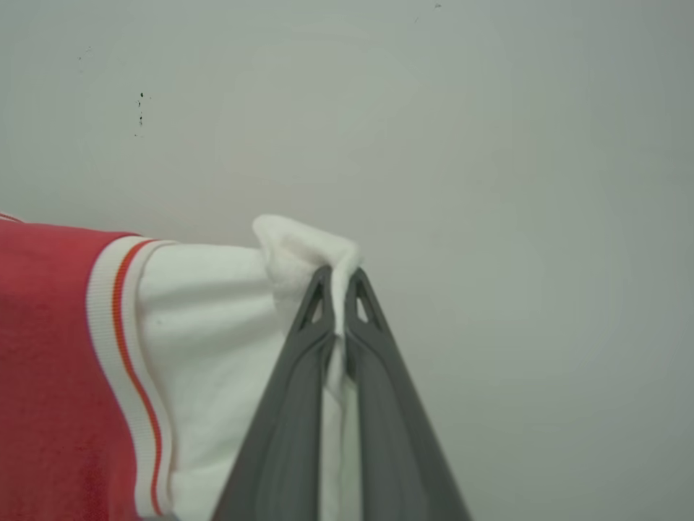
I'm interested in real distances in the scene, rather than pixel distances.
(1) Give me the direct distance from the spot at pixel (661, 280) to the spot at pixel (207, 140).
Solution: 0.505 metres
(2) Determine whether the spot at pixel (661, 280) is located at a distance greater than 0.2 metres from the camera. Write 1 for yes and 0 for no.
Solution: 1
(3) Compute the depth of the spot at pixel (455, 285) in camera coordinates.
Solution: 0.387 metres
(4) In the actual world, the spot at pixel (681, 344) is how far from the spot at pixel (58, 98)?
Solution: 0.758 metres
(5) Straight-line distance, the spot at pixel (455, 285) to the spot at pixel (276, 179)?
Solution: 0.228 metres
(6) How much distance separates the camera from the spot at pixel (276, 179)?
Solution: 0.387 metres
